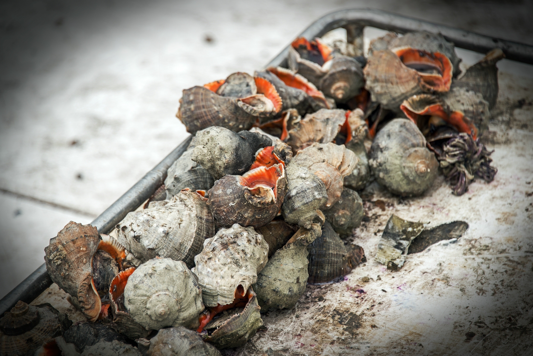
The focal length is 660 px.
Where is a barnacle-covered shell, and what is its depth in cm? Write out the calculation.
Pixel: (75, 265)
Edges: (68, 223), (89, 319)
Apparent span = √((89 − 68)² + (319 − 223)²) = 98 px
Real span ≈ 8.9 cm
Distance = focal length × real span ÷ apparent span = 660 × 8.9 ÷ 98 = 59.9 cm
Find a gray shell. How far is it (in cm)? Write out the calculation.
Pixel: (168, 228)
Edges: (119, 241), (212, 218)
Apparent span = √((212 − 119)² + (241 − 218)²) = 96 px
Real span ≈ 8.9 cm
Distance = focal length × real span ÷ apparent span = 660 × 8.9 ÷ 96 = 61.2 cm
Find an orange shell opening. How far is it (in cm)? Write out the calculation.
Pixel: (431, 62)
Edges: (401, 48), (451, 81)
Apparent span = √((451 − 401)² + (81 − 48)²) = 60 px
Real span ≈ 7.4 cm
Distance = focal length × real span ÷ apparent span = 660 × 7.4 ÷ 60 = 81.4 cm
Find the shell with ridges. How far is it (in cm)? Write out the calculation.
Pixel: (230, 263)
Edges: (203, 299), (254, 230)
Apparent span = √((254 − 203)² + (299 − 230)²) = 86 px
Real span ≈ 7.6 cm
Distance = focal length × real span ÷ apparent span = 660 × 7.6 ÷ 86 = 58.3 cm
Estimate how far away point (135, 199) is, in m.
0.695
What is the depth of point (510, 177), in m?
0.764
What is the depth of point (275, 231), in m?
0.642
